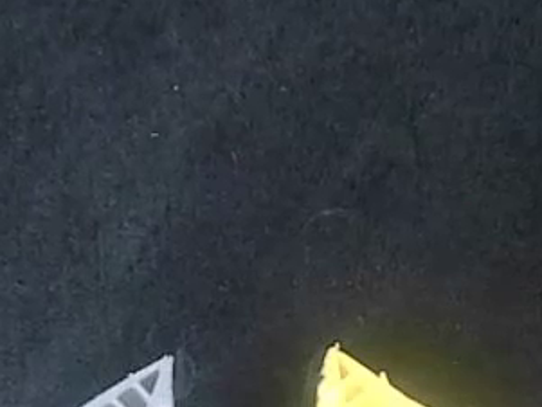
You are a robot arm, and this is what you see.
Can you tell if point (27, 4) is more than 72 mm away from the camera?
yes
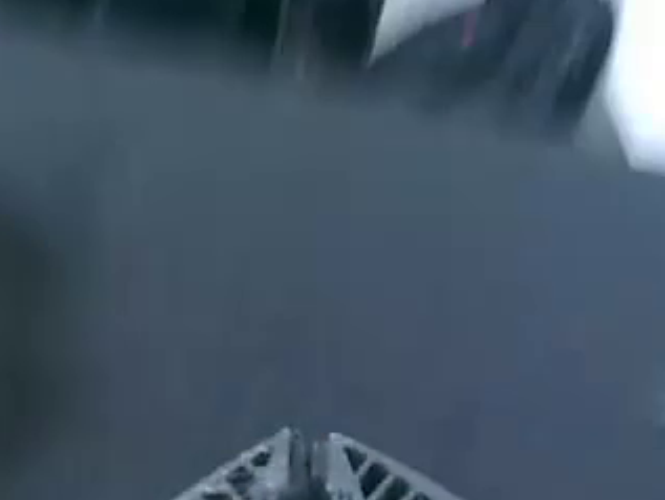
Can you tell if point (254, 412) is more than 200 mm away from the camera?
yes
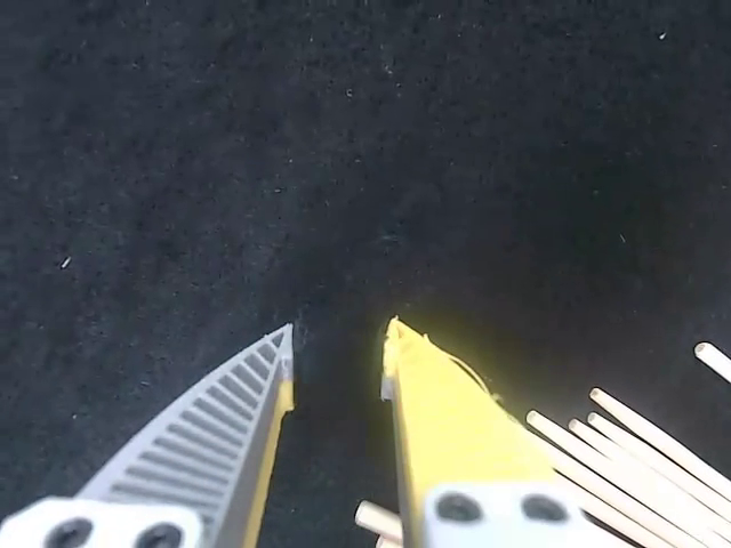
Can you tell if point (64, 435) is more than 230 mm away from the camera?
no
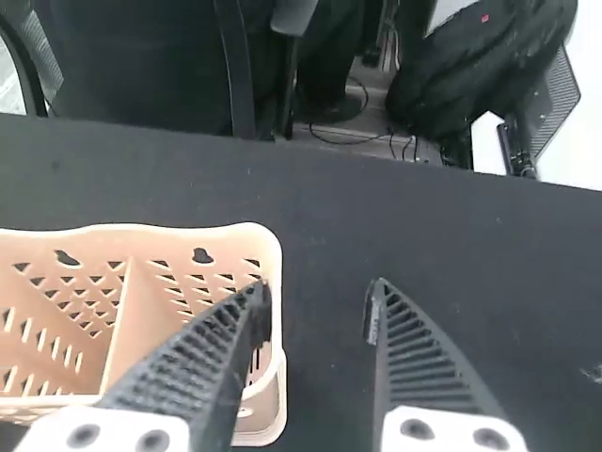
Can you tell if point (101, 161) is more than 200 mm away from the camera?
yes
